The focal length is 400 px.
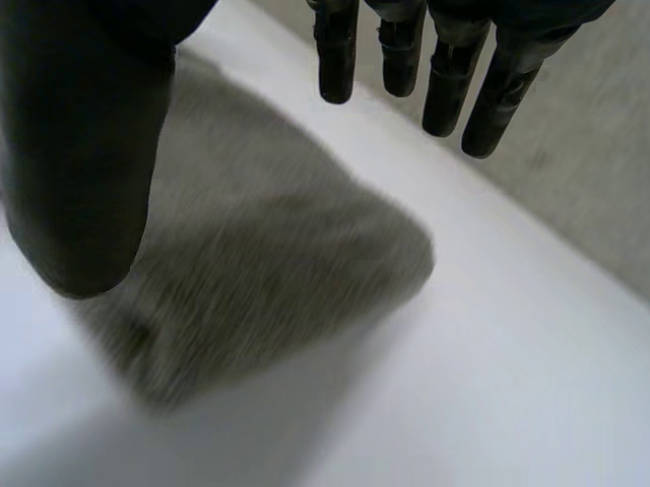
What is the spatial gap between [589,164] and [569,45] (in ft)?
0.561

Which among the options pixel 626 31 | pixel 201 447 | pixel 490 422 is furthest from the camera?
pixel 626 31

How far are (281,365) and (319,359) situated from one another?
3.4 centimetres

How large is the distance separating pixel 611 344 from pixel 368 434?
354 mm

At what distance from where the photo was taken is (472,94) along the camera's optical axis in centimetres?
64.4

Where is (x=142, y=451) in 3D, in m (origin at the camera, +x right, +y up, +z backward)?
(-0.113, -0.134, -0.251)

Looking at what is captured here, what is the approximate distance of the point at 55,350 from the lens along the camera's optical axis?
0.267m

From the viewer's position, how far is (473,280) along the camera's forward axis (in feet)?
1.534

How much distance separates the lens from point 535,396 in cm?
39.1

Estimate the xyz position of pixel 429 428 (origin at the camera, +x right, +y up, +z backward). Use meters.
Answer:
(0.090, -0.158, -0.332)

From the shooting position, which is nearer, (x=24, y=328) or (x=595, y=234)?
(x=24, y=328)

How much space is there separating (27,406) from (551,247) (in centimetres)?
62.7

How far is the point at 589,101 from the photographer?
558 millimetres

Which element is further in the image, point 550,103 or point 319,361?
point 550,103

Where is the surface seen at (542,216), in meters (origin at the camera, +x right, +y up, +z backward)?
(0.346, 0.037, -0.621)

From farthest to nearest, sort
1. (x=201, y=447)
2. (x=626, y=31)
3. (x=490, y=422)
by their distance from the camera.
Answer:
(x=626, y=31) > (x=490, y=422) > (x=201, y=447)

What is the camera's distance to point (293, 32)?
2.592ft

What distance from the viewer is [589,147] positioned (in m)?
0.569

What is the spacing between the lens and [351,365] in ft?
1.133

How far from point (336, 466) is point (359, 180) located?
318 mm

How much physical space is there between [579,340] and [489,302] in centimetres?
12.1

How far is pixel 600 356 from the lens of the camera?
0.456m

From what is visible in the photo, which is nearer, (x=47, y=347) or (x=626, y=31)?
(x=47, y=347)
